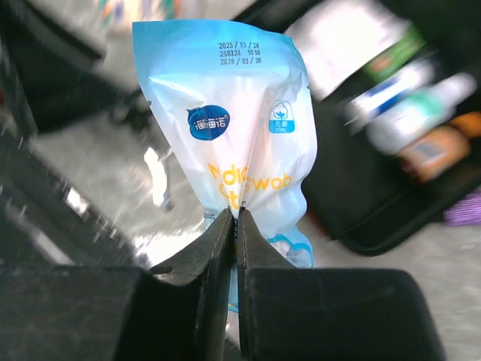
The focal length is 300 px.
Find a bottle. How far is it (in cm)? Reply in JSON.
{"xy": [428, 107], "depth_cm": 30.1}
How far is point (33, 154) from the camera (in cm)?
34.0
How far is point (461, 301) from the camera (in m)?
0.36
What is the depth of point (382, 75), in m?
0.32
